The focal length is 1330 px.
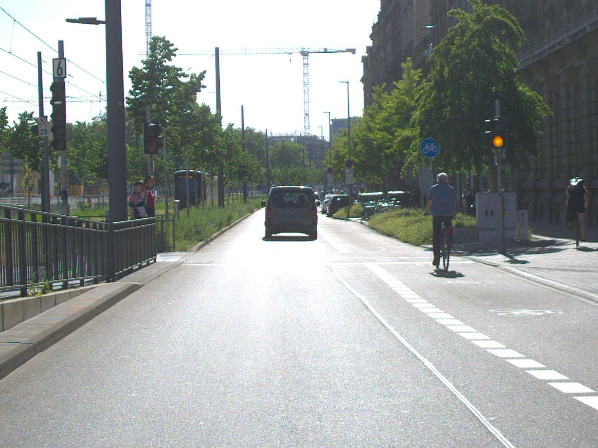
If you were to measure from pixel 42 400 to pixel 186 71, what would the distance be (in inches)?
1240

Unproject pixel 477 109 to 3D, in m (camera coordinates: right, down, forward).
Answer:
(5.54, -3.54, 41.26)

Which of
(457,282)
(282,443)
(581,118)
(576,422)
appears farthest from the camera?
(581,118)

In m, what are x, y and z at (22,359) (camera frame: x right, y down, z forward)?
(-2.28, 1.11, 10.99)

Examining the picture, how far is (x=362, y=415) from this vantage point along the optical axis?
893 cm

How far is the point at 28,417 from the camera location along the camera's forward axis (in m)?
8.86

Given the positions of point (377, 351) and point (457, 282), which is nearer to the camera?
point (377, 351)

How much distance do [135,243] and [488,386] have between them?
13492 millimetres

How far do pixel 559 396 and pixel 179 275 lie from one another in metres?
14.4

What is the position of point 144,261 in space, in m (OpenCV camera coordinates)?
(-2.83, 0.68, 24.36)

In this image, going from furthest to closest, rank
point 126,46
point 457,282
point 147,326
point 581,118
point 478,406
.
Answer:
1. point 581,118
2. point 126,46
3. point 457,282
4. point 147,326
5. point 478,406

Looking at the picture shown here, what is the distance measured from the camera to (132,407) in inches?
365

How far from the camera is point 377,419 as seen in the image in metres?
8.91

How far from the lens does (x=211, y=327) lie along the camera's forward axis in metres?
14.6

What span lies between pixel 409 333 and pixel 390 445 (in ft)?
19.9

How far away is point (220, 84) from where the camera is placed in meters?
41.4

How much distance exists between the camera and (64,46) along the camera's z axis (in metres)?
26.2

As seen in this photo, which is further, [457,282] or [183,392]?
[457,282]

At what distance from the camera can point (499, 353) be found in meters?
12.4

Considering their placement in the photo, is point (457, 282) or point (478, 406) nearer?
point (478, 406)

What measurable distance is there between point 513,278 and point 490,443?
14365 millimetres

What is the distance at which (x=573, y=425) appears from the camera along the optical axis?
8.70 m

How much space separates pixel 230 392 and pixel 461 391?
1714mm
